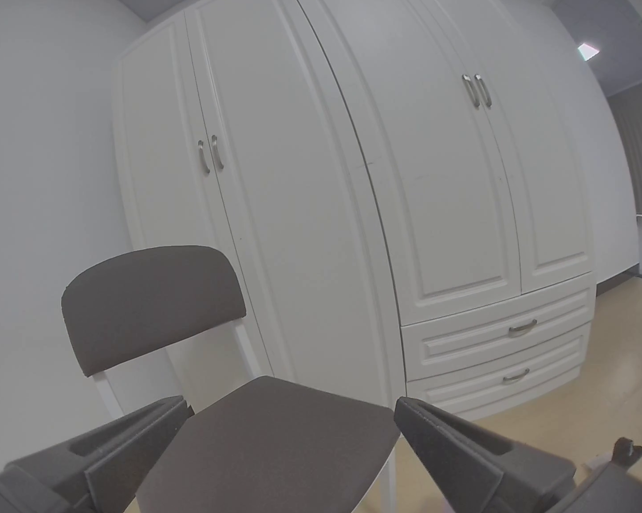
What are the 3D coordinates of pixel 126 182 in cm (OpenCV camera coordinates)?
(-67.5, -29.2, 63.5)

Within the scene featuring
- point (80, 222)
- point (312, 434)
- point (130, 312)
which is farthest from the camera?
point (80, 222)

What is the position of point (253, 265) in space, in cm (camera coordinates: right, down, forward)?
(-18.8, 2.3, 62.5)

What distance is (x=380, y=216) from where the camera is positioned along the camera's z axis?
23.34 inches

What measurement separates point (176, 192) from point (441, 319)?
86.7 centimetres

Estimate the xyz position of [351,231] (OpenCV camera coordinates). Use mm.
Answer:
(79, -65, 600)

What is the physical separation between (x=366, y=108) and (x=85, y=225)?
1.02 metres

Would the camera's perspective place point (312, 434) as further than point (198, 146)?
No

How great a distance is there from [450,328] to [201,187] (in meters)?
0.83

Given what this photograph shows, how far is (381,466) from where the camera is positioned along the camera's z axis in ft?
0.73

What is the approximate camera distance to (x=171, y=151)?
61.5 cm

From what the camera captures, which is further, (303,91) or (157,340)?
(303,91)

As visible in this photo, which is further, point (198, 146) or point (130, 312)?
point (198, 146)

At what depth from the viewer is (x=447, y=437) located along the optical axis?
2.09 inches

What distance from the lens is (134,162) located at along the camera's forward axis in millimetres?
627

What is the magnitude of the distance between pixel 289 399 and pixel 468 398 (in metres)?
0.62

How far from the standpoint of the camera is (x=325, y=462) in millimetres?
232

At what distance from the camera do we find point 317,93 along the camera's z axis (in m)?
0.57

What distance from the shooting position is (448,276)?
0.59m

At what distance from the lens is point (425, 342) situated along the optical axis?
60.4 centimetres

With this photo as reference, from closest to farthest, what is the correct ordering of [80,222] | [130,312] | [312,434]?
[312,434]
[130,312]
[80,222]

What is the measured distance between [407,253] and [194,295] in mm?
530

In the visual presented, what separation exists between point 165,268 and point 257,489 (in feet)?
1.42
